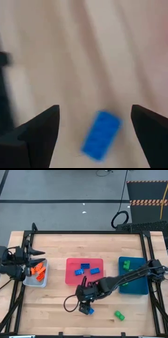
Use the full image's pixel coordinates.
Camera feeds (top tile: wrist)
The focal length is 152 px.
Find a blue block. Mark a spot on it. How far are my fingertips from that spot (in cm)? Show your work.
Where the fingertips would meet: at (95, 110), depth ≈ 10.9 cm
Blue block: at (101, 133), depth ≈ 19.7 cm
Ahead = object depth − fingertip depth = 19.7 − 10.9 = 8.8 cm
Right of the fingertips ≈ 1.6 cm
Down from the fingertips ≈ 4.5 cm
Total distance = √(ahead² + right² + down²) = √(8.8² + 1.6² + 4.5²) = 10.0 cm
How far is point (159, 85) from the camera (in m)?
0.193
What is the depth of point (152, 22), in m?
0.199
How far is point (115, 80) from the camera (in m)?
0.212
